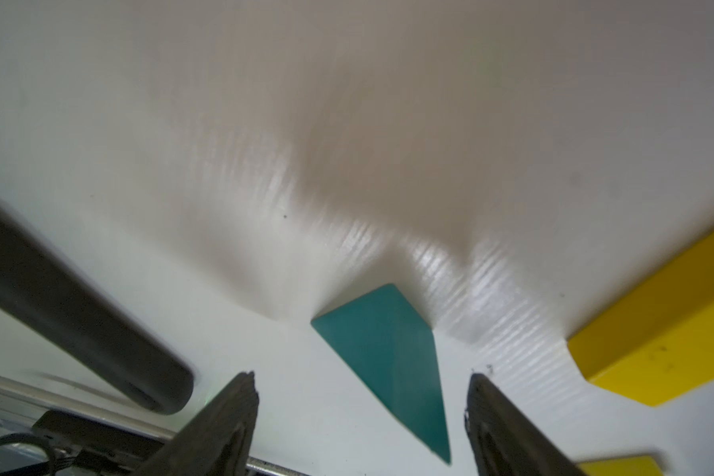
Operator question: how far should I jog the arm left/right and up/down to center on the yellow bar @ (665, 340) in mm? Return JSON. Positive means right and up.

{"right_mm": 85, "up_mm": 30}

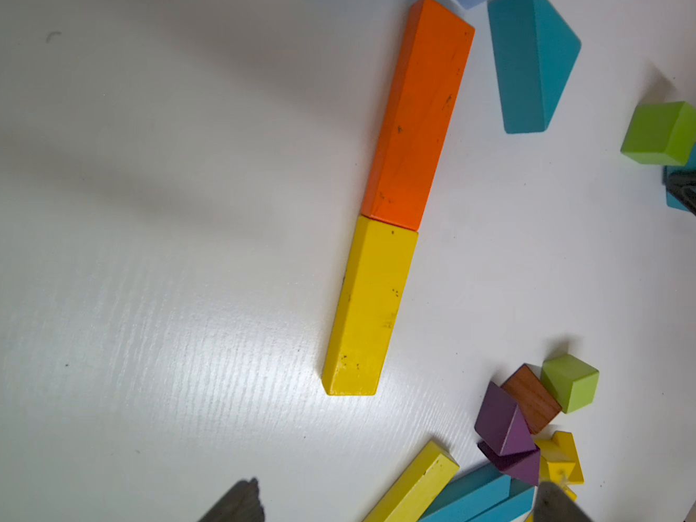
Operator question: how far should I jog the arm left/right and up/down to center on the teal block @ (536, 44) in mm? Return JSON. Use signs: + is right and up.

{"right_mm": 64, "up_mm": 113}

